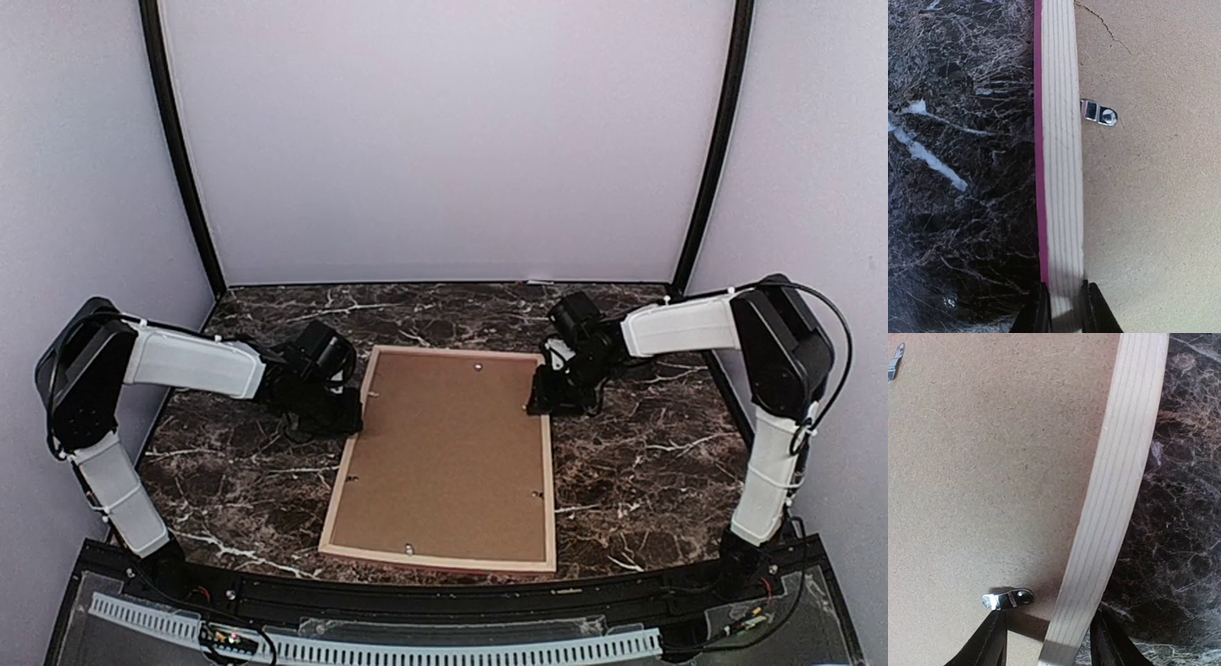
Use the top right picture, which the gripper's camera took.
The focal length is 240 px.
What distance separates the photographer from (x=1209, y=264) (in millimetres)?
117

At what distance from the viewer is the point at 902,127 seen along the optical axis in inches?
3.49

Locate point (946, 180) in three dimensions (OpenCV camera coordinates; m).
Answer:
(-0.046, 0.006, 0.094)

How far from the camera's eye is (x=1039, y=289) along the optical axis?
82 mm

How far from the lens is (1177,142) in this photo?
0.358ft

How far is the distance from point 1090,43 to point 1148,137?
52 millimetres

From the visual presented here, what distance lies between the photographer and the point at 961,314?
94mm

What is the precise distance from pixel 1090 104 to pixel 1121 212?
5.0 cm

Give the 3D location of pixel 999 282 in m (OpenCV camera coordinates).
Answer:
(-0.026, 0.053, 0.099)

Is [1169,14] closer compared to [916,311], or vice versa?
[916,311]

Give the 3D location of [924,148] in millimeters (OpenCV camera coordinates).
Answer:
(-56, -8, 91)

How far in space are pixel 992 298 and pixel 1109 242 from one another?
0.06 metres

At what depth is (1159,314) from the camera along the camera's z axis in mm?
111

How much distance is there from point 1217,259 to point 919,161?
17.5cm

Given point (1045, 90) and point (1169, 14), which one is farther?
point (1169, 14)

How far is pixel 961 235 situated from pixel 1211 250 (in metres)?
0.14

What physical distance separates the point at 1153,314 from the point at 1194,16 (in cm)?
18.7

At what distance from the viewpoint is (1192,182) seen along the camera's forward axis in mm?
112

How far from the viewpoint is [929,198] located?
0.09 meters

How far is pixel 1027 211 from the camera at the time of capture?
0.334 ft

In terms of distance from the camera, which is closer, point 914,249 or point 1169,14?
point 914,249
